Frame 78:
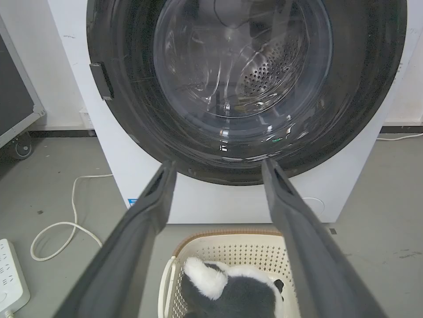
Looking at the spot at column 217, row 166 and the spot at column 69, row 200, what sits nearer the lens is the spot at column 217, row 166.
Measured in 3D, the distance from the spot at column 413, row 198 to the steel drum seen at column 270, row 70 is 0.733 m.
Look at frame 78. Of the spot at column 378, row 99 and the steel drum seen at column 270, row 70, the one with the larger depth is the steel drum seen at column 270, row 70.
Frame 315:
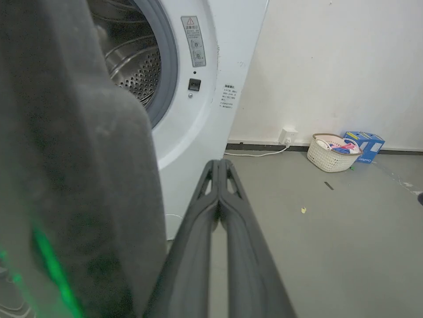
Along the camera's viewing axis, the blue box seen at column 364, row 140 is 1.349 m out.
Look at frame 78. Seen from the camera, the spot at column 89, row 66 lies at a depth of 0.344 m.
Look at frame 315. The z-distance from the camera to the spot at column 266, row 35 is 0.886 m.
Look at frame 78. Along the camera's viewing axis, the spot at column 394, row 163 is 0.841 m out.
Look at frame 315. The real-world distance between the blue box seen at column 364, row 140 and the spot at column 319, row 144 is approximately 0.389 m.
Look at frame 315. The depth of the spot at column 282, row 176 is 1.101 m.
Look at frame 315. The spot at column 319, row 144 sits 1.239 m from the camera.
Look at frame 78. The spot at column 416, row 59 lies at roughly 0.791 m from the camera.
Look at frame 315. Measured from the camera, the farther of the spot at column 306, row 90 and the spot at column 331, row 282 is the spot at column 306, row 90.
